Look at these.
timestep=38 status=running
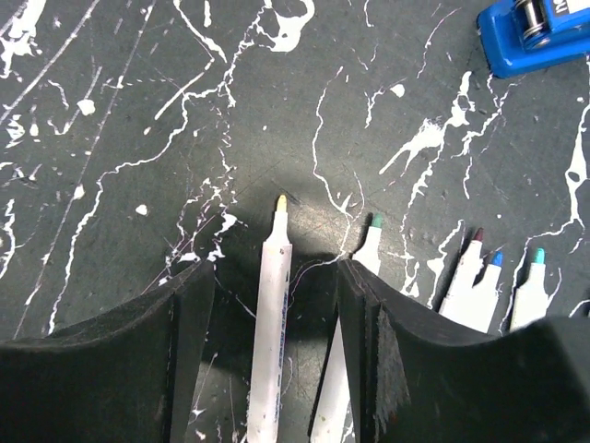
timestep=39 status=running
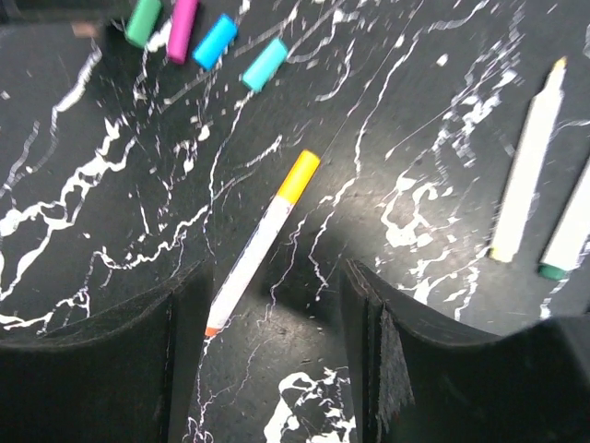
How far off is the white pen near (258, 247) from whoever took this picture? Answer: Approximately 20.9cm.
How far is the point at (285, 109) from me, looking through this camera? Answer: Its depth is about 21.7cm.
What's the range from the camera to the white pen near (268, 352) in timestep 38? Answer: I'd estimate 15.7cm.
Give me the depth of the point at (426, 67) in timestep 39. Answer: I'd say 20.7cm.
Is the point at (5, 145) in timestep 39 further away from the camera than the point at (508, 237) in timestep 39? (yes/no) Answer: yes
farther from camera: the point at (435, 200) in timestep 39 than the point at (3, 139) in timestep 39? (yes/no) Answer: no
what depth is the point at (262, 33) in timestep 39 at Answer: Around 21.9cm.
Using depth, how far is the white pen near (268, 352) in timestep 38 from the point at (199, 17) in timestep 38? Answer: That's roughly 14.7cm.
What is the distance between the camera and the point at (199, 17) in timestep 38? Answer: The point at (199, 17) in timestep 38 sits about 15.5cm away.
